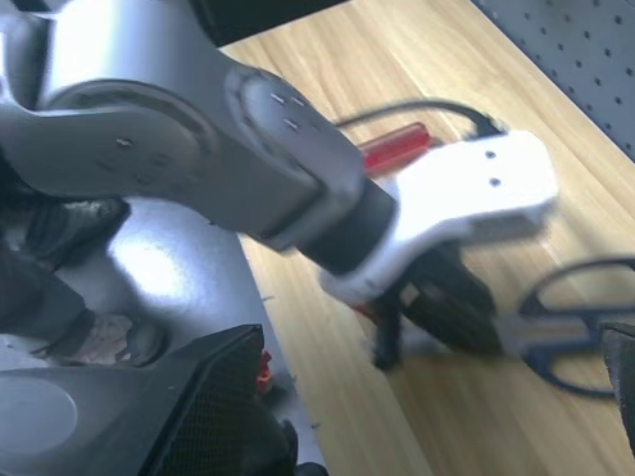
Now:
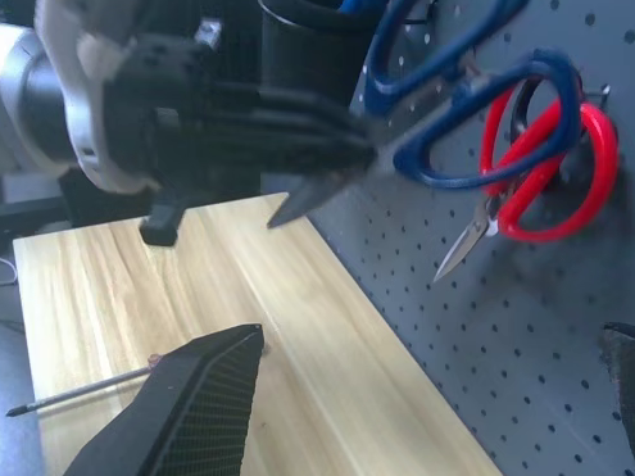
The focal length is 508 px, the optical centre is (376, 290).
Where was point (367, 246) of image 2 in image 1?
[548, 11]
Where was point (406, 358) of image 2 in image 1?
[603, 142]
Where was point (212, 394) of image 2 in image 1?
on the gripper
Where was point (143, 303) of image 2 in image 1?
hidden
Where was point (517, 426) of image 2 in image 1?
out of view
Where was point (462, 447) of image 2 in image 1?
out of view
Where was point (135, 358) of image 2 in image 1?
hidden
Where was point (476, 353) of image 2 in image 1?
out of view
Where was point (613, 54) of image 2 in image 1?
out of view
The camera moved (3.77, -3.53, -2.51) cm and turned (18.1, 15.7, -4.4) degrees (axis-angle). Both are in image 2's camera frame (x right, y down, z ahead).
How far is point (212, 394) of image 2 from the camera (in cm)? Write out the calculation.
Match in image 1: it moves with the camera, so can't triangulate
Depth by eye ≈ 7.8 cm
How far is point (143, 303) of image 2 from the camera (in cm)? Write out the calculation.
Match in image 1: hidden, so can't triangulate
Depth by eye ≈ 45.1 cm
